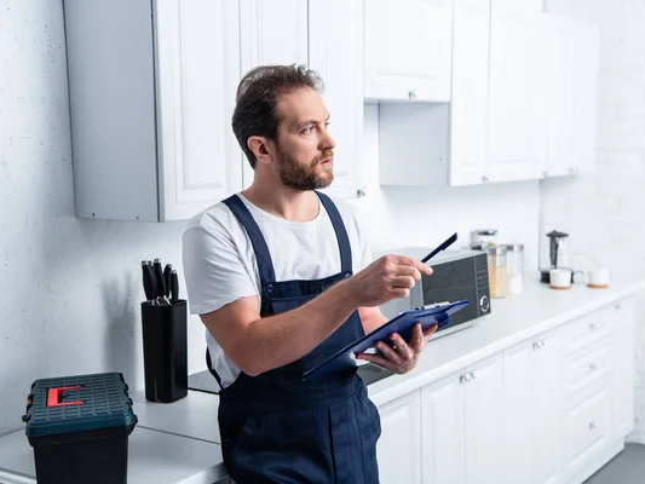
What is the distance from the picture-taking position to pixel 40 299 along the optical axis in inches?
88.0

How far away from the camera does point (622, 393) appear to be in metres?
4.13

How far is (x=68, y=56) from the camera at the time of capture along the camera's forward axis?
227cm

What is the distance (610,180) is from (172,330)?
2817 millimetres

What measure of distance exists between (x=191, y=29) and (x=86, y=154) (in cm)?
44

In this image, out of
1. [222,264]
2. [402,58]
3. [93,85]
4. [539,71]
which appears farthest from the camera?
[539,71]

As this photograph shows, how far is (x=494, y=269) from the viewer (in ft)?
12.4

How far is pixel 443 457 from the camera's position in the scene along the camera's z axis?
2.79m

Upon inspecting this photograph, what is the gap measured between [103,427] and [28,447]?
0.43 meters

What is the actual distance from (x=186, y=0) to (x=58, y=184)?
0.59 m

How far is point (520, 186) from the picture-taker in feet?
14.5

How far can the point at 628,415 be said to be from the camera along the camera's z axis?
421 centimetres

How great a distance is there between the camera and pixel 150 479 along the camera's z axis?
1850 mm

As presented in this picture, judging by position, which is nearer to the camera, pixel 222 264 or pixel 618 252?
pixel 222 264

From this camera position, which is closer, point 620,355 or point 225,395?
point 225,395

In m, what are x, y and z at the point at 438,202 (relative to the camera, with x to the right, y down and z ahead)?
(0.52, -0.18, 3.82)

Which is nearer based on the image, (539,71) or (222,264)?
(222,264)

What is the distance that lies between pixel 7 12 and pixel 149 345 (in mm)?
930

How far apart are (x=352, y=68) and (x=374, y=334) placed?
3.79 feet

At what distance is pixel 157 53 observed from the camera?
205 cm

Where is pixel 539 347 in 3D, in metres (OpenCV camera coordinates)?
(0.84, 0.41, 3.33)

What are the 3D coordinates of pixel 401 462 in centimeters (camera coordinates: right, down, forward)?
(24, 66, 258)

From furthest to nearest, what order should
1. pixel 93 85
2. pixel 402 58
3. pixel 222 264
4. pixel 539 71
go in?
1. pixel 539 71
2. pixel 402 58
3. pixel 93 85
4. pixel 222 264
